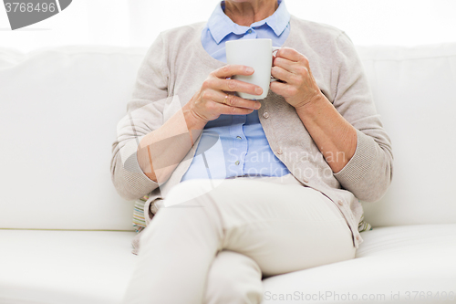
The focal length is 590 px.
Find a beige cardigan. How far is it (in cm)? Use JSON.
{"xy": [275, 117], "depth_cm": 113.8}
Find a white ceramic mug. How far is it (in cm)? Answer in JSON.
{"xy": [254, 60], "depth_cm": 98.4}
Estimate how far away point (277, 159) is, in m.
1.115
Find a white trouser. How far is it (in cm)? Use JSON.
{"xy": [235, 240], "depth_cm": 86.6}
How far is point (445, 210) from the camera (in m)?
1.227
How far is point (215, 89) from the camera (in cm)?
104.2
